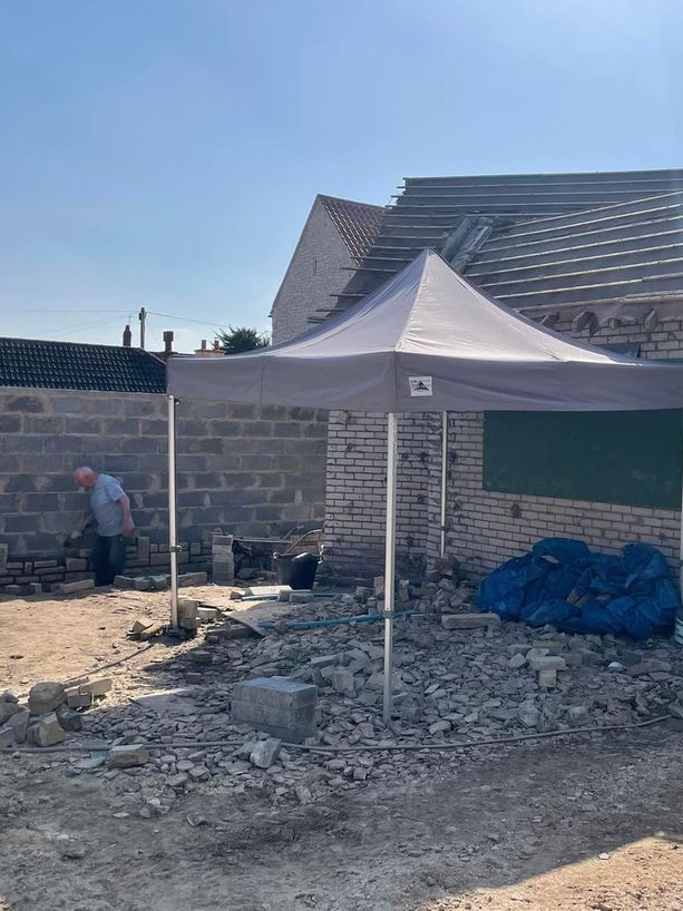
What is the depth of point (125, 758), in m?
4.695
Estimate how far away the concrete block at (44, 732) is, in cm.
499.2
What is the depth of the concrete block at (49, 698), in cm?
527.3
